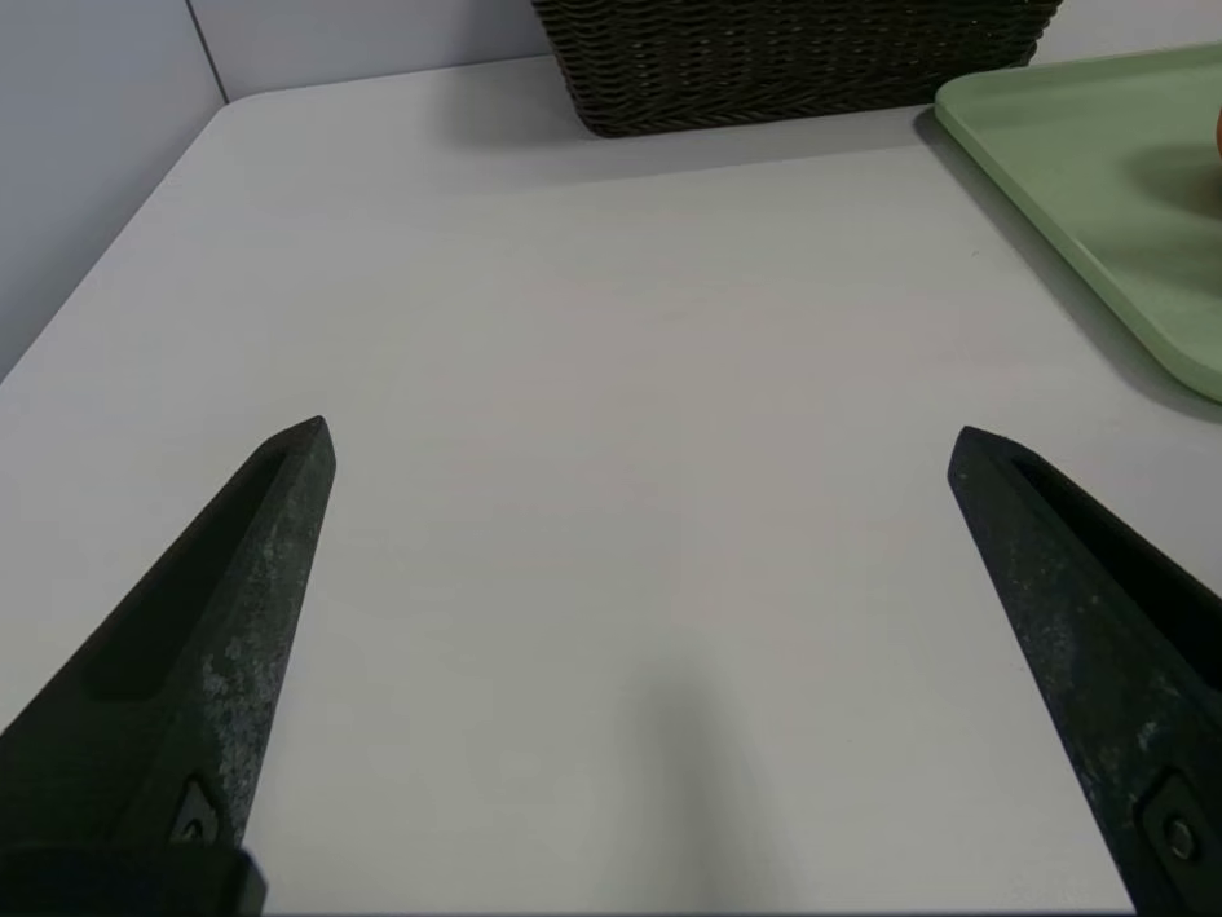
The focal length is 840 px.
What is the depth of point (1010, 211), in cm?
34.2
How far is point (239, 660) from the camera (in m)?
0.085
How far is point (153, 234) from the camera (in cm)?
43.1
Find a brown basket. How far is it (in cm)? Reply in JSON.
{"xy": [675, 62], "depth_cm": 41.0}
